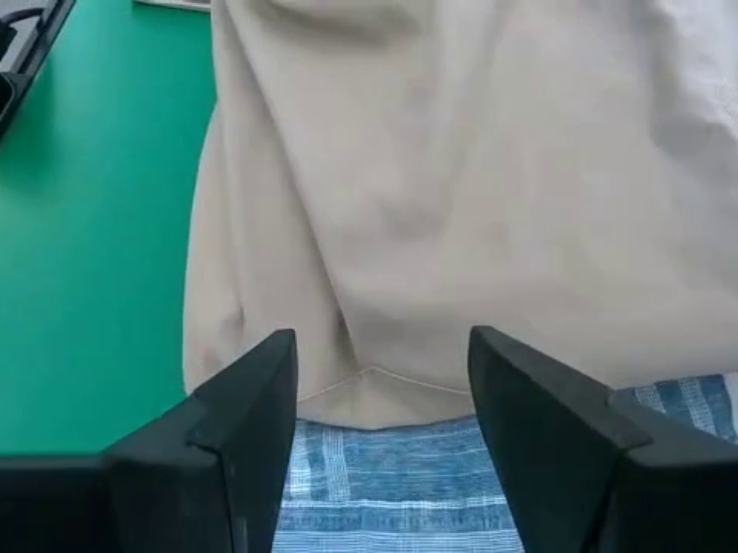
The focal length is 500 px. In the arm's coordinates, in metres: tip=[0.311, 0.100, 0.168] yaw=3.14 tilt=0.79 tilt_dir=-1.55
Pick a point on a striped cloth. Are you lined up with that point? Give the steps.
Striped cloth: pixel (392, 490)
Spot straight below the gripper: (364, 428)
Offset right in the picture ~ 0.010 m
Offset up in the picture ~ -0.024 m
Picture right, in the arm's axes = (cos(yaw), sin(yaw)) = (cos(3.14), sin(3.14)) = (-1.000, 0.002)
Picture up, in the arm's axes = (-sin(yaw), cos(yaw)) = (-0.002, -1.000)
Move = offset right * picture right + offset up * picture up = 0.010 * (-1.000, 0.002) + (-0.024) * (-0.002, -1.000) = (-0.010, 0.024) m
Goal = tip + move = (0.311, 0.100) + (-0.010, 0.024) = (0.301, 0.124) m
Distance to move = sqrt((-0.010)**2 + 0.024**2) = 0.026 m
Lined up (within 0.02 m)? 0.026 >= 0.02, so no
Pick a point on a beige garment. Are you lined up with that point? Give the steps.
Beige garment: pixel (523, 166)
Spot straight below the gripper: (364, 428)
Offset right in the picture ~ 0.062 m
Offset up in the picture ~ 0.092 m
Picture right, in the arm's axes = (cos(yaw), sin(yaw)) = (cos(3.14), sin(3.14)) = (-1.000, 0.002)
Picture up, in the arm's axes = (-sin(yaw), cos(yaw)) = (-0.002, -1.000)
Move = offset right * picture right + offset up * picture up = 0.062 * (-1.000, 0.002) + 0.092 * (-0.002, -1.000) = (-0.062, -0.092) m
Goal = tip + move = (0.311, 0.100) + (-0.062, -0.092) = (0.249, 0.008) m
Distance to move = sqrt((-0.062)**2 + (-0.092)**2) = 0.111 m
Lined up (within 0.02 m)? 0.111 >= 0.02, so no
